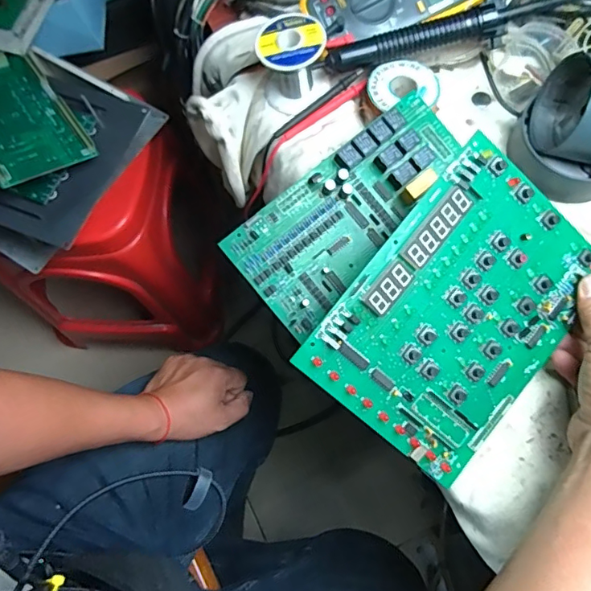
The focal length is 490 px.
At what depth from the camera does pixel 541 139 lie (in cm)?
45.3

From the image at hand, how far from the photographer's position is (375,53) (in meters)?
0.464

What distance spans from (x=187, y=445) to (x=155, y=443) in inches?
1.41

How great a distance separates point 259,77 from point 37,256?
15.88 inches

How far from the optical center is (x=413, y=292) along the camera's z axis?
353 mm

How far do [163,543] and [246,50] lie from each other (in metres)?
0.524

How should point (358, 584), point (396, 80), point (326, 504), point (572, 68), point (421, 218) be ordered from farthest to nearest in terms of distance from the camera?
1. point (326, 504)
2. point (358, 584)
3. point (396, 80)
4. point (572, 68)
5. point (421, 218)

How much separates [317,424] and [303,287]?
672 mm

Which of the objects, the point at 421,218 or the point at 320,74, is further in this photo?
the point at 320,74

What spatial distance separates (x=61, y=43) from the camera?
0.723 m

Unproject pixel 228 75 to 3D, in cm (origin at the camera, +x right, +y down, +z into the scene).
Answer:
(-7.3, -24.1, 53.3)

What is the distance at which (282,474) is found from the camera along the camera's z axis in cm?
99.5

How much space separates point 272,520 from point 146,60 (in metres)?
0.889

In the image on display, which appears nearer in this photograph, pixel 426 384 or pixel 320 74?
pixel 426 384

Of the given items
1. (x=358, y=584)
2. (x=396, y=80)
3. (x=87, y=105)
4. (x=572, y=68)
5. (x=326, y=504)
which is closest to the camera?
(x=572, y=68)

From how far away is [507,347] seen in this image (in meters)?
0.373

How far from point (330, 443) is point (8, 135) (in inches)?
30.51

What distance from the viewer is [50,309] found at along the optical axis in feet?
3.072

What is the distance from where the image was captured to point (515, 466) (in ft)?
1.235

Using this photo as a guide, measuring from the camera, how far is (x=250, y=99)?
19.67 inches

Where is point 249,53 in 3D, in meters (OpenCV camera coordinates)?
(-0.049, -0.257, 0.518)

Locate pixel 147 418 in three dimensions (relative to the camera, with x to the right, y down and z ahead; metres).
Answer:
(-0.148, 0.124, 0.488)
